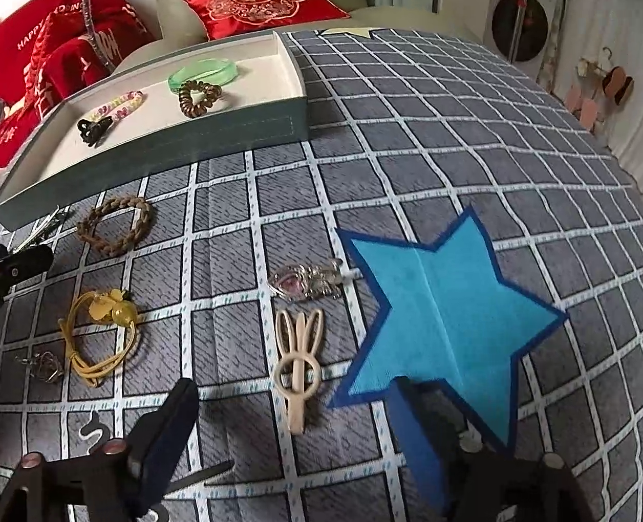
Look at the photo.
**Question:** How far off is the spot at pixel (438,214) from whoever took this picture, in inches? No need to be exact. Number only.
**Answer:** 7

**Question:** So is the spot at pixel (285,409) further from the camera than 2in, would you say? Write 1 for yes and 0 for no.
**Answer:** 1

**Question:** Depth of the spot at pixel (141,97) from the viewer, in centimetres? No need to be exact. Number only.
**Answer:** 27

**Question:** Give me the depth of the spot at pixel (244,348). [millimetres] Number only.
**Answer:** 130

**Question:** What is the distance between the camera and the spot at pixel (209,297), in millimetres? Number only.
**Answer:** 144

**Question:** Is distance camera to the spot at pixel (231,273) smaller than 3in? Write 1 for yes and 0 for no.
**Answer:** 0

